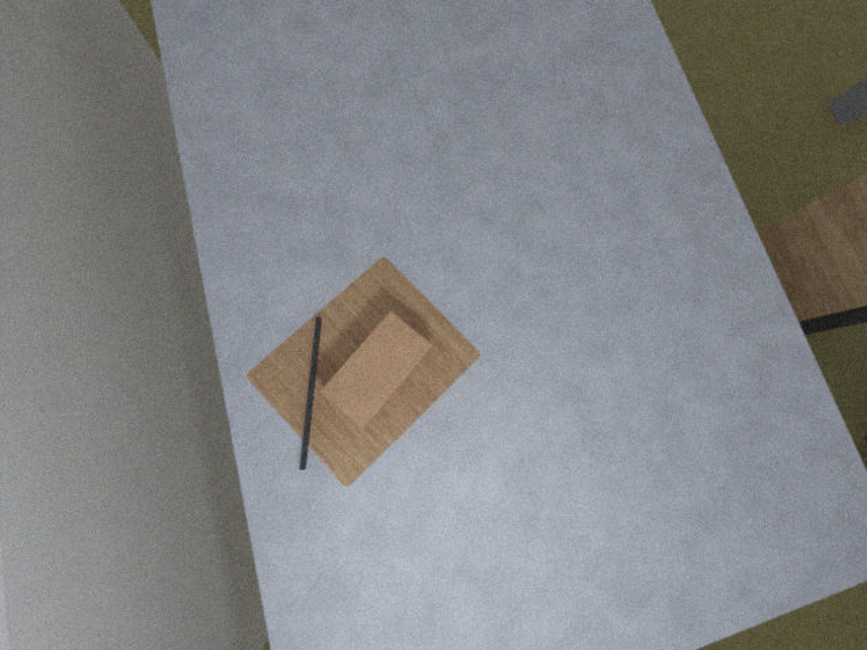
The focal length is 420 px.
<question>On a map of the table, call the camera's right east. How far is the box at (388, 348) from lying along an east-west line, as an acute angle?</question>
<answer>51 deg</answer>
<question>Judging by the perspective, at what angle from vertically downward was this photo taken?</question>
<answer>13 deg</answer>
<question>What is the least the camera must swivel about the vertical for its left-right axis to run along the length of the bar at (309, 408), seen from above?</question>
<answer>87 deg</answer>
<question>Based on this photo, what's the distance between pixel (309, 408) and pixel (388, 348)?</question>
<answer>17.1 cm</answer>
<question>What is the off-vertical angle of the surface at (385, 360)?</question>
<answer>90 deg</answer>
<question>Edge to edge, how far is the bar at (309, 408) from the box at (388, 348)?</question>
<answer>2.2 cm</answer>
